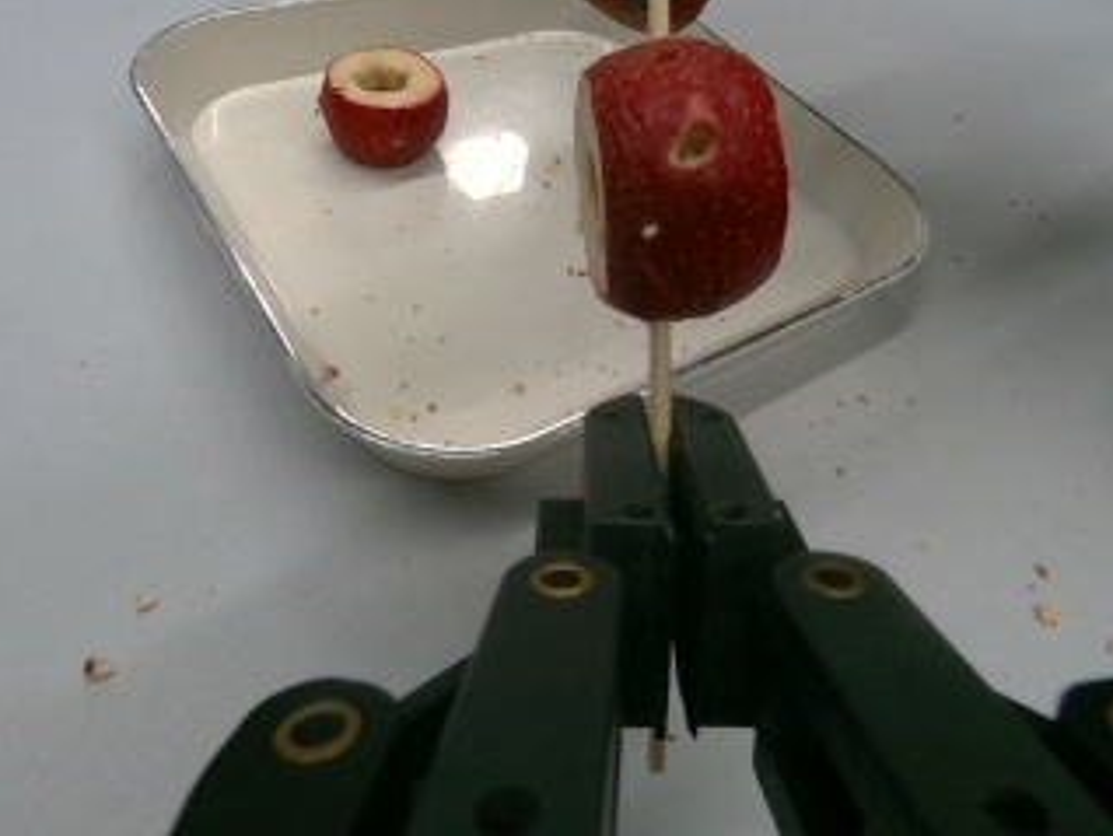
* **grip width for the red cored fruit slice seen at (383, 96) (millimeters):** 29
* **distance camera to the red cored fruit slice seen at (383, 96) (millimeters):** 173
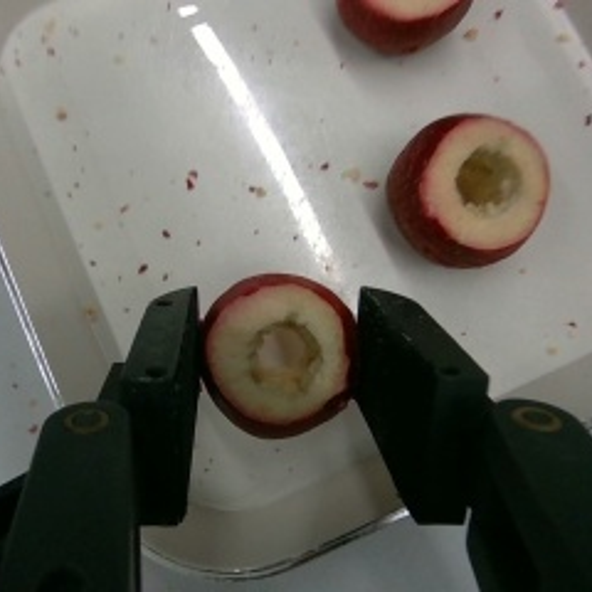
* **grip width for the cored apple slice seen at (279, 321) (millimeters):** 23
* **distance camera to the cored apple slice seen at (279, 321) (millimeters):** 82
